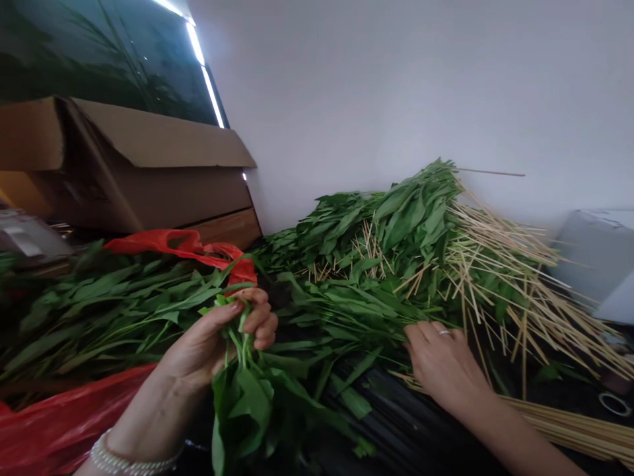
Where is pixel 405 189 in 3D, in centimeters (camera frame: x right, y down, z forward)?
(18.4, -13.4, 41.6)

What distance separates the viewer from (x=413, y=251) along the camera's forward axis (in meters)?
0.422

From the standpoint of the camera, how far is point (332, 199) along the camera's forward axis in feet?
2.020

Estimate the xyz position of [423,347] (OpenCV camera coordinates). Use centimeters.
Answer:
(13.6, 18.4, 24.7)

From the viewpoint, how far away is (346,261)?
566 mm

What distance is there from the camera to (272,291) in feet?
1.714

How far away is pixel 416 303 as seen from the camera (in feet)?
1.316

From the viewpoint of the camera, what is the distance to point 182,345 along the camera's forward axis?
0.186 meters

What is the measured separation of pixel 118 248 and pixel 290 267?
0.375 m

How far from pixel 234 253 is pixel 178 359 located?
199 millimetres

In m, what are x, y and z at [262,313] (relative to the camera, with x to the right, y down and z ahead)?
(-0.048, 0.089, 0.188)

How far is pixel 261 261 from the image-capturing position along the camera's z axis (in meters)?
0.680

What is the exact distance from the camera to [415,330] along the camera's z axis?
27.6cm

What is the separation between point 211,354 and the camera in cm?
19.5

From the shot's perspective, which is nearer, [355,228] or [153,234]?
[153,234]

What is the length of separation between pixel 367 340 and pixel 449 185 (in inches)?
17.59

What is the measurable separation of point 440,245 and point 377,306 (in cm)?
20.1

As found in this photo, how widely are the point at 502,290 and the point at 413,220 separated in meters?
0.232

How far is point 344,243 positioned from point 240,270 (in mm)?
336
